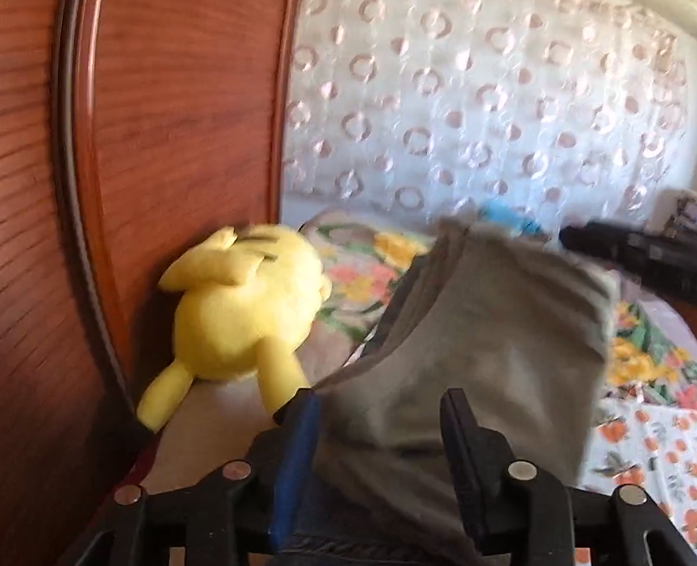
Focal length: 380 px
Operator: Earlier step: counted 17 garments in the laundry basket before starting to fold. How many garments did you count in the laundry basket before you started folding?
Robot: 17 garments
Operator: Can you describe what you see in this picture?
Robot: Black gripper fingers are in front of a pile of folded grey-brown and dark clothing, with a yellow plush toy beside it, floral bedding behind, a wooden panel on the left and a patterned curtain in the background.
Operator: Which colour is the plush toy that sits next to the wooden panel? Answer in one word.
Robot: Yellow
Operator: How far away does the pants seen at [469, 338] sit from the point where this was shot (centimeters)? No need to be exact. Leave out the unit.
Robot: 18
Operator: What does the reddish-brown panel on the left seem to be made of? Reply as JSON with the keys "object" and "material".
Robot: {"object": "reddish-brown panel", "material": "wood"}
